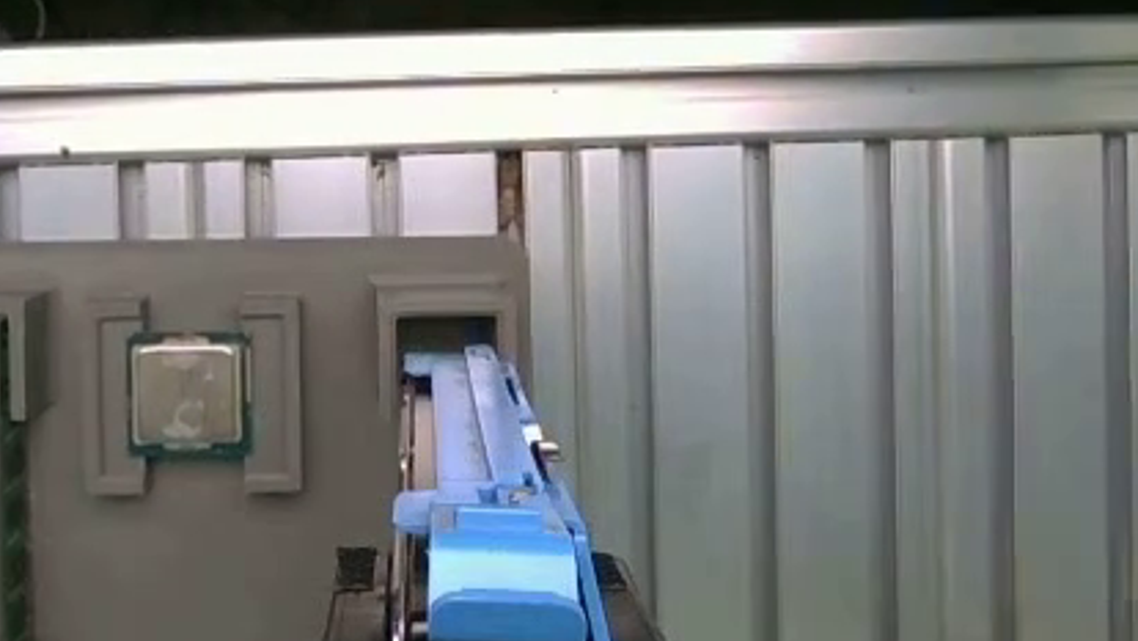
### To widen the gap between the disk and the processor chip seen at 185,394 by nudging only the processor chip seen at 185,394, which side of the processor chip seen at 185,394 do you touch, left or right, in the camera's view?
Right.

### Looking through the camera, which side of the disk does the processor chip seen at 185,394 sit on, right or left?
Left.

### After exchanging the positions of the disk and the processor chip seen at 185,394, would the camera see the processor chip seen at 185,394 as the nearer of the two?
Yes.

